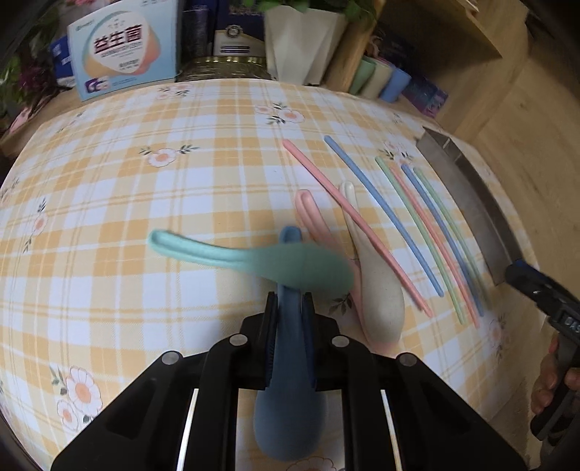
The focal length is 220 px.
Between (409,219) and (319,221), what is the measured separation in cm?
11.2

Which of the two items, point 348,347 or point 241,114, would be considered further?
point 241,114

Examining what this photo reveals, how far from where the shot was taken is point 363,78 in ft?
1.237

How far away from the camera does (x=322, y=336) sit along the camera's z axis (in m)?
0.084

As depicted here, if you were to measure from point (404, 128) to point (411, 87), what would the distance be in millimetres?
406

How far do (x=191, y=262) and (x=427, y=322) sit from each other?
0.203 metres

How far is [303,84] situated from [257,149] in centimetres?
29.8

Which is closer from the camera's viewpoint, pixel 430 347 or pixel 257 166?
pixel 430 347

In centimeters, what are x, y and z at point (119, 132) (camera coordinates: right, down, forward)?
(-21.8, -14.1, 20.0)

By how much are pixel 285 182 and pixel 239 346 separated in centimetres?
16.1

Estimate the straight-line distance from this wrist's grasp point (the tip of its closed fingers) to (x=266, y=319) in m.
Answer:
0.037

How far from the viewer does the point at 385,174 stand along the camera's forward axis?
0.249 metres

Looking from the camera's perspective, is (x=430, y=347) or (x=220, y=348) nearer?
(x=220, y=348)

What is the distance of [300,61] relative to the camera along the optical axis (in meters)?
0.330

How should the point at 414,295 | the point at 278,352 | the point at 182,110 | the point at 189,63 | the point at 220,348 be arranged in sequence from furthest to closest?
the point at 189,63, the point at 182,110, the point at 414,295, the point at 278,352, the point at 220,348

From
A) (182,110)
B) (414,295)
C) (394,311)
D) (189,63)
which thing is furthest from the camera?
(189,63)

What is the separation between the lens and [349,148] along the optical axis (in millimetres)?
259

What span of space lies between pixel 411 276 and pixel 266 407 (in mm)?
164

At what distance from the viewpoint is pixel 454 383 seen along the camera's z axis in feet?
0.445

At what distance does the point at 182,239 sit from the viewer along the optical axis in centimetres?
15.3

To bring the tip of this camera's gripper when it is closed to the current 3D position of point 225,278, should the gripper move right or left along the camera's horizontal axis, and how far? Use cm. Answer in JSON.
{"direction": "left", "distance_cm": 4.3}

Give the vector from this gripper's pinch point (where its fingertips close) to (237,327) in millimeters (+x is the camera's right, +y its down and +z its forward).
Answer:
(-33, 21, 4)

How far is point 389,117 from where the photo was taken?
1.187ft

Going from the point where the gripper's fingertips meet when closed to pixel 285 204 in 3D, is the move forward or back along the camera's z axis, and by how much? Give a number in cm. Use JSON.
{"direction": "forward", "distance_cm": 6.0}

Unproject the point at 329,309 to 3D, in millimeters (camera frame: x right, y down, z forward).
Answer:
(30, 49, 154)

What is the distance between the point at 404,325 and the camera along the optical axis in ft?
0.518

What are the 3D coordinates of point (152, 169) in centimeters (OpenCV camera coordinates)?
(-13.3, -7.1, 18.1)
